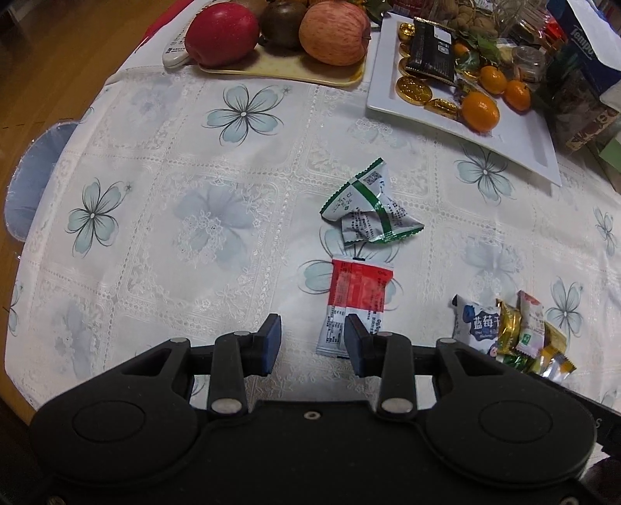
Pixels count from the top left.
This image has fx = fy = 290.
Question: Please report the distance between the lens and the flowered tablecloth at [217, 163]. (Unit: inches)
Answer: About 9.6 in

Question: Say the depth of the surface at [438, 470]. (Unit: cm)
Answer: About 4.0 cm

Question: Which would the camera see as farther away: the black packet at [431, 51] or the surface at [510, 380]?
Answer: The black packet at [431, 51]

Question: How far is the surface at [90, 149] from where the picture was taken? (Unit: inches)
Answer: About 9.6 in

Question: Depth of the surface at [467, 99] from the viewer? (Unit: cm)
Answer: About 23.0 cm

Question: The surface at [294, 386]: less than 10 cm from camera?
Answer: No

